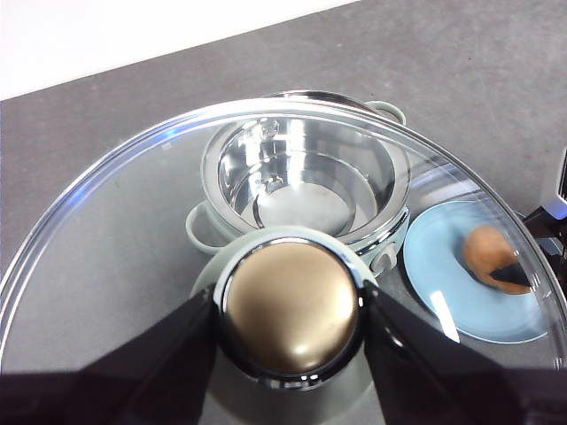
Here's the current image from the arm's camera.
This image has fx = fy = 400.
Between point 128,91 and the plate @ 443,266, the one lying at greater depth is point 128,91.
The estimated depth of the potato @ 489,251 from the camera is 494 mm.
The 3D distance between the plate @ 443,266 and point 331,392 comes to 439 mm.
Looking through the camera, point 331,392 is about 116 mm away.
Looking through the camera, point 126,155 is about 167 mm away.
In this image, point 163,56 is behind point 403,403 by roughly 713 mm.
